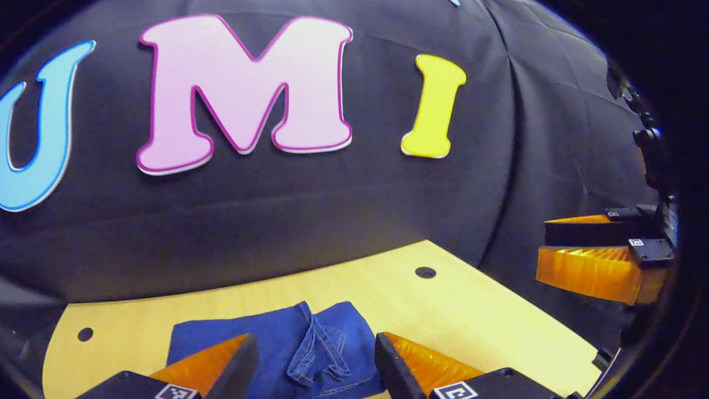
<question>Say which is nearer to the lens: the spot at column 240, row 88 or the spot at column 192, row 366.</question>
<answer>spot at column 192, row 366</answer>
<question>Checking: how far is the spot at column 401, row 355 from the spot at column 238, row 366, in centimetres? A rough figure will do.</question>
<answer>8</answer>
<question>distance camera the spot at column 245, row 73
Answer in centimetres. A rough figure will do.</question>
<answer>25</answer>
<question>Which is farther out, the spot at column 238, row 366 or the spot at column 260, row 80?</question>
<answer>spot at column 260, row 80</answer>
